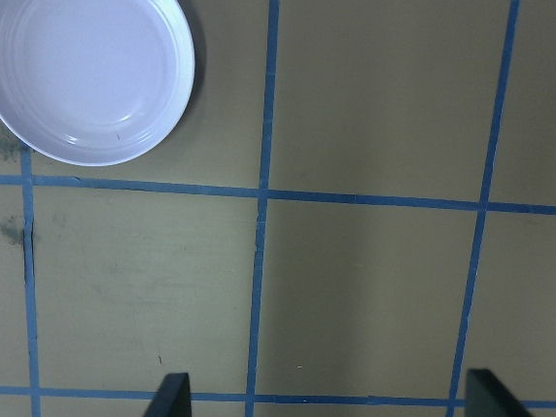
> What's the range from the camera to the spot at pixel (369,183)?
0.476 m
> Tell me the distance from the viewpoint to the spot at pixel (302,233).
0.483 m
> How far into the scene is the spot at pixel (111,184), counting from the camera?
0.467 m
